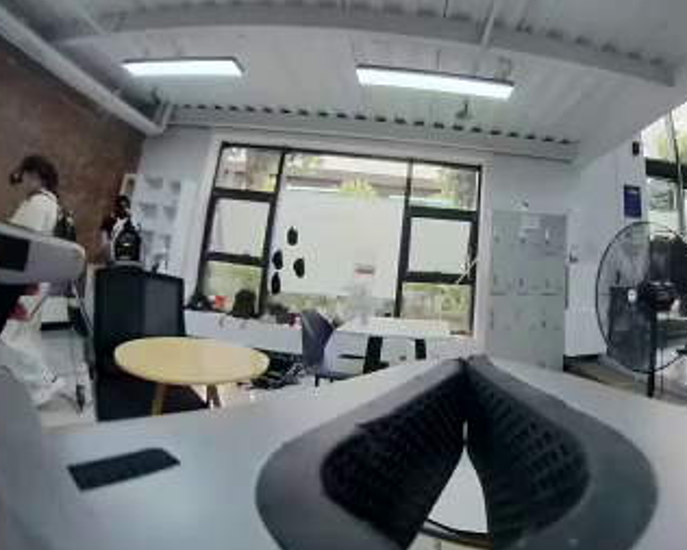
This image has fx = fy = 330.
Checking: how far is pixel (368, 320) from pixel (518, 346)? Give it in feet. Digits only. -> 6.1
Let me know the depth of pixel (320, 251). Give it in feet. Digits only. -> 14.6
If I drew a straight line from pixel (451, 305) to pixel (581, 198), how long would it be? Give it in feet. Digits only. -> 7.5
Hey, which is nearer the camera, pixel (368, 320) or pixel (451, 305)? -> pixel (368, 320)
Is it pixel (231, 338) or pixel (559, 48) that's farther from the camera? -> pixel (231, 338)
